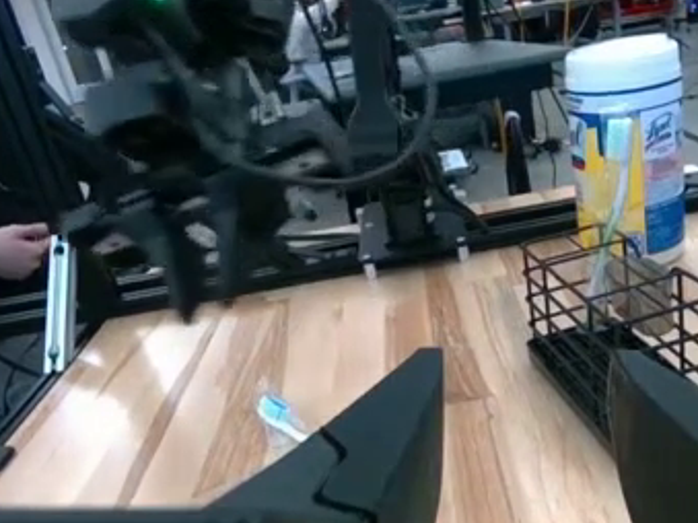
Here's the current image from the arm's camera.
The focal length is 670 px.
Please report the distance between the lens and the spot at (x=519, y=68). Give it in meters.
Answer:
Depth: 1.191 meters.
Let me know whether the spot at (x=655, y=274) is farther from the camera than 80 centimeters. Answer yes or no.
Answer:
No.
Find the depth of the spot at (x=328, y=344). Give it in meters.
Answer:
I'd estimate 0.635 meters.
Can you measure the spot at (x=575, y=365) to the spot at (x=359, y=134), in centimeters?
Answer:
About 35.2 centimeters apart.
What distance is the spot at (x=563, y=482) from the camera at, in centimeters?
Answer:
39.4 centimeters, roughly.
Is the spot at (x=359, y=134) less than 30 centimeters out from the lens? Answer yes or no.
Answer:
No.
